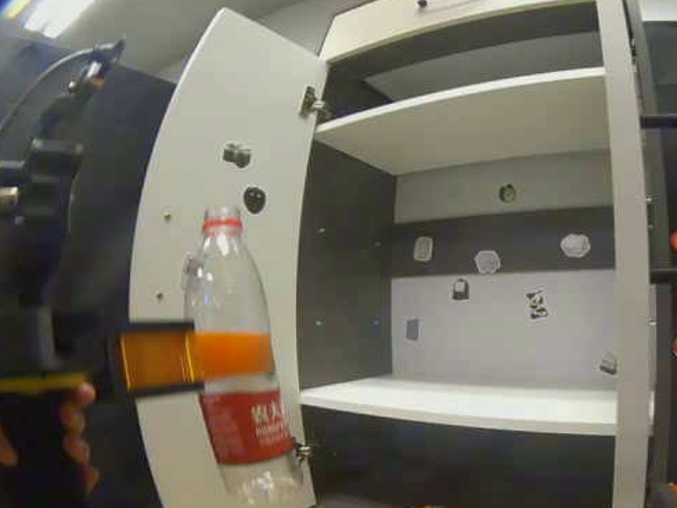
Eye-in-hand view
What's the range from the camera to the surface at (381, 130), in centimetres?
69.2cm
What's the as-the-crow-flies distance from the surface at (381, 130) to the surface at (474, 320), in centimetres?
42.2cm
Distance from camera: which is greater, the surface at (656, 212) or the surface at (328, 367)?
the surface at (328, 367)
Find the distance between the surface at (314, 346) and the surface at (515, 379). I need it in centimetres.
36.5cm
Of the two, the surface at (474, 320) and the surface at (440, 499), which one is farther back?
the surface at (474, 320)
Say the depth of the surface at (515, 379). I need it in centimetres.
71.0cm
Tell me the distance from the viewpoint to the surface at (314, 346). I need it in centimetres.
69.8cm
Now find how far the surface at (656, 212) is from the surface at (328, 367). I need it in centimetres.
56.2cm
